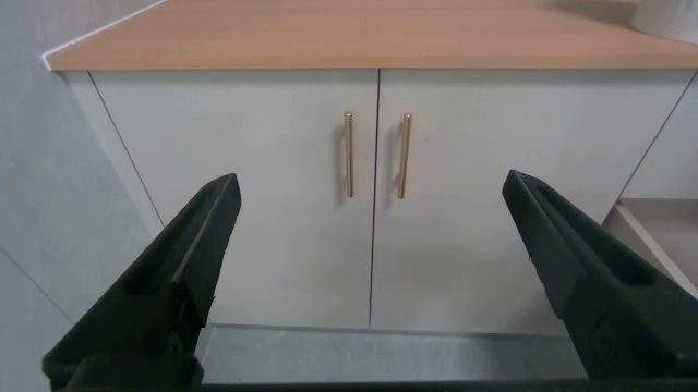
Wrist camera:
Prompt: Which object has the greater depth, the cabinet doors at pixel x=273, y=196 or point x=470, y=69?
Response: cabinet doors at pixel x=273, y=196

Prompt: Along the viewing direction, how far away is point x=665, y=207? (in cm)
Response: 59.4

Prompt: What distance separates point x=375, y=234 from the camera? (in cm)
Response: 66.9

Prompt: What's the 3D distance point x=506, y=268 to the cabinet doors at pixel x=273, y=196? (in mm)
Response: 477

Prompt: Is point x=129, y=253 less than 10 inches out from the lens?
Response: No

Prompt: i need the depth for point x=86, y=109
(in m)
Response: 0.523

